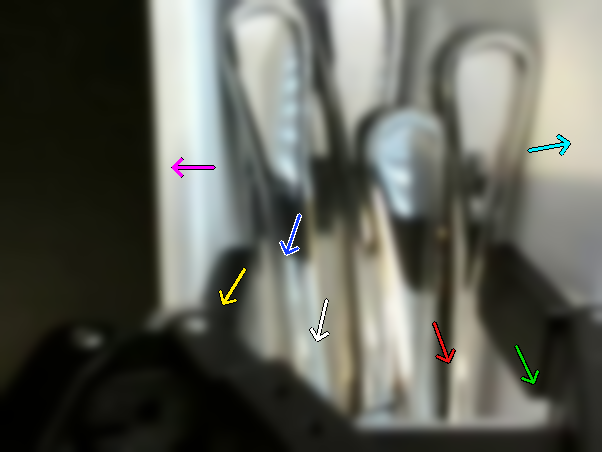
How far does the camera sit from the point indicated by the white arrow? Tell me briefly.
174 millimeters from the camera.
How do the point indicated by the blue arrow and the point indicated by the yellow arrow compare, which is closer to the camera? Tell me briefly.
The point indicated by the yellow arrow.
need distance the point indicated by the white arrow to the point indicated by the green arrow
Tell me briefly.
It's about 55 millimeters.
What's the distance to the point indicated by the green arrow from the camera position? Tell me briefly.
Its depth is about 141 millimeters.
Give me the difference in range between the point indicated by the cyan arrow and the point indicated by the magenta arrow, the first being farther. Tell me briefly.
Roughly 23 millimeters.
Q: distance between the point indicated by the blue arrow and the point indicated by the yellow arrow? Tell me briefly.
That's roughly 38 millimeters.
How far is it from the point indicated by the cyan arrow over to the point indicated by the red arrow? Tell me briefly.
About 64 millimeters apart.
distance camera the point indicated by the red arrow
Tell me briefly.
About 180 millimeters.
